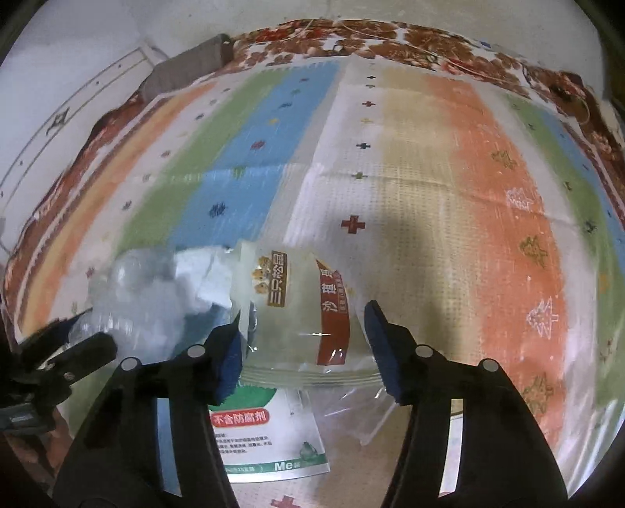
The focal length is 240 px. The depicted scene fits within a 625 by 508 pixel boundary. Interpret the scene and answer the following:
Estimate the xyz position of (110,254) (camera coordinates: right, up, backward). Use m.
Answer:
(-0.269, -0.009, -0.241)

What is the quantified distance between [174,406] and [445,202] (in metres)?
0.245

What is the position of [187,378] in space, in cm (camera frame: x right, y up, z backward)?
(-3.9, -4.2, -6.1)

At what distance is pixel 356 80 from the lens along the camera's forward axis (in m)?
0.367

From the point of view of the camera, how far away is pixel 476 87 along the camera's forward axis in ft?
1.147

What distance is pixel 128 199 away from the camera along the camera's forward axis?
297mm

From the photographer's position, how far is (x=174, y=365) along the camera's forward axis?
6.5cm

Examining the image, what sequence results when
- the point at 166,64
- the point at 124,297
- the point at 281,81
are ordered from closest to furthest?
the point at 124,297
the point at 281,81
the point at 166,64

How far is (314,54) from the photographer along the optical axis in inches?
19.20

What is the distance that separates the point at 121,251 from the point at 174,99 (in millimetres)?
567

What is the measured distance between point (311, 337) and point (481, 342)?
0.137 m

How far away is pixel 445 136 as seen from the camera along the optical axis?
0.837ft

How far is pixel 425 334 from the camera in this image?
0.488 ft

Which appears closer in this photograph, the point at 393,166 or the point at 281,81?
the point at 393,166

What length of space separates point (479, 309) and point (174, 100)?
2.705 ft

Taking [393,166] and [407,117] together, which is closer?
[393,166]

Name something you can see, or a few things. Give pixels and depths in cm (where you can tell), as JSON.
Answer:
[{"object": "red band", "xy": [334, 332]}, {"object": "green-and-white packet", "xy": [270, 438], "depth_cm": 10.5}, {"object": "clear wrapper", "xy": [363, 414]}]

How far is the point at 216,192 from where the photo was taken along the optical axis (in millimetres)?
258
